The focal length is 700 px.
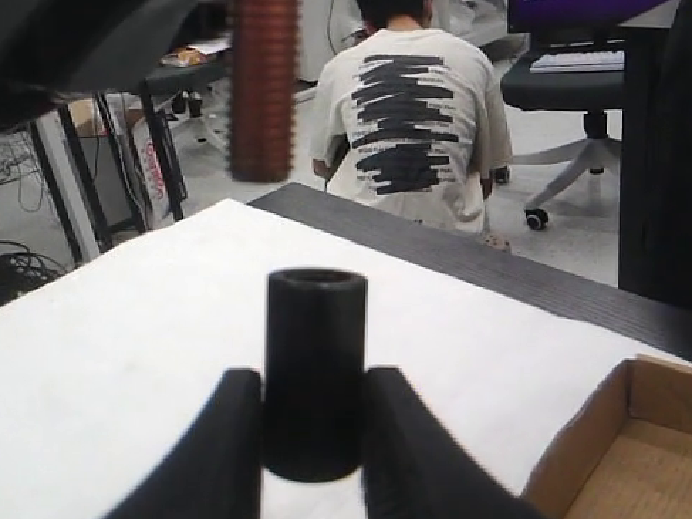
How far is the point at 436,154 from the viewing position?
5.164 ft

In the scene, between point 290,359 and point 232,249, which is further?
point 232,249

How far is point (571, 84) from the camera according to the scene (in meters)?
1.925

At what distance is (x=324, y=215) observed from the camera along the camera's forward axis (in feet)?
2.378

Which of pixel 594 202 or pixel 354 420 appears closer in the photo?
pixel 354 420

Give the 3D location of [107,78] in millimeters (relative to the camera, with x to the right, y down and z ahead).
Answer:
(-45, -34, 127)

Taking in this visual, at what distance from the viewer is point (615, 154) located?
216.9 cm

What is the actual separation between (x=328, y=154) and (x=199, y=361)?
1.298 metres

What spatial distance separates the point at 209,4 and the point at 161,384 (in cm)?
38.8

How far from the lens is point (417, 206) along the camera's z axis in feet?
5.230

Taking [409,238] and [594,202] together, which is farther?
[594,202]

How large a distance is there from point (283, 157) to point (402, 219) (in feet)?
1.985

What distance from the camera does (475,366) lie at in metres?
0.482

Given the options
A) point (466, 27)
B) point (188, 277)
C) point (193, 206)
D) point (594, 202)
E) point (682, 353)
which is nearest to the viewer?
point (682, 353)

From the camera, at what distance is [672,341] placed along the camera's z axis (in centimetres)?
47.8

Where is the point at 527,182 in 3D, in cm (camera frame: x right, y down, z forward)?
(62.8, -26.7, 242.9)

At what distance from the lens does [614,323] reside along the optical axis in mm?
504

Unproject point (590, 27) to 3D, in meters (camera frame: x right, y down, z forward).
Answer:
(0.741, -0.705, 2.130)

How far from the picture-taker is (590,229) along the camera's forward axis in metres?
2.090

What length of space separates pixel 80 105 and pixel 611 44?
169.6 cm

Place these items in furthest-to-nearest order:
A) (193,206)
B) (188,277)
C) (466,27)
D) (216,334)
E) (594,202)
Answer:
(466,27)
(193,206)
(594,202)
(188,277)
(216,334)

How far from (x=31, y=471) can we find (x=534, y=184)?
85.47 inches

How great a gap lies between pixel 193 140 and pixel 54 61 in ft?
10.308
